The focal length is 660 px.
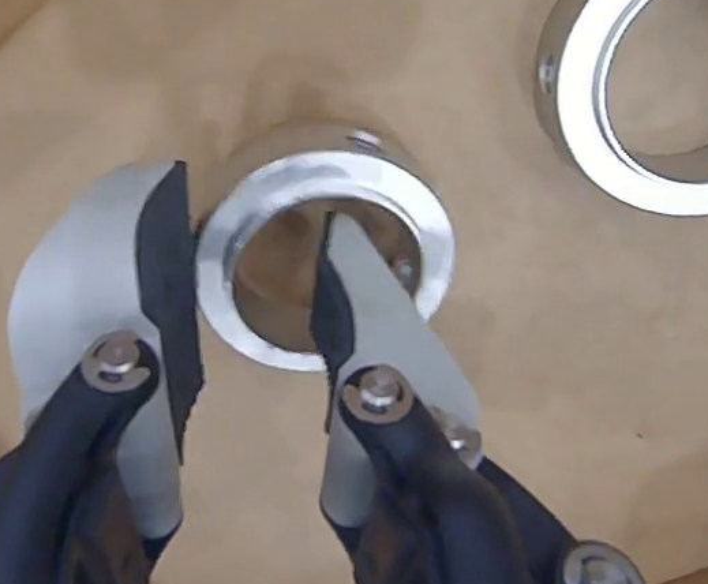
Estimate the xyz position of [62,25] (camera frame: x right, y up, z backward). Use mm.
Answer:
(-58, 53, -119)

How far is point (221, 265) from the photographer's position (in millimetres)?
115

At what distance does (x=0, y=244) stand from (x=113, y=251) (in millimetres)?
73

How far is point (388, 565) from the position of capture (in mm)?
82

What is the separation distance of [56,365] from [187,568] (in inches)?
4.84

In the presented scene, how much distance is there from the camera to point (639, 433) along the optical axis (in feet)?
0.535

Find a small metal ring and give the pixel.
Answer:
(336, 161)

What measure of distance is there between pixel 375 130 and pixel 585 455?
93 mm

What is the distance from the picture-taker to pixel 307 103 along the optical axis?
126 millimetres

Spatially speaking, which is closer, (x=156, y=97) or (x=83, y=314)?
(x=83, y=314)

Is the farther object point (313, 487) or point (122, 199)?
point (313, 487)

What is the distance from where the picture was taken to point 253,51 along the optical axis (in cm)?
12.1

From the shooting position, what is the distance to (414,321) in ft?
0.348

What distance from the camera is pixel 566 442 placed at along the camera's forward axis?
0.164 meters

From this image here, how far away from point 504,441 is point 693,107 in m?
0.084

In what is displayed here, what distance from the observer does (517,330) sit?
0.150 meters

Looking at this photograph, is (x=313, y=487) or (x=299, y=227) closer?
(x=299, y=227)

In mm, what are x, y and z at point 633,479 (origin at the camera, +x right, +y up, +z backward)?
(66, -44, -170)
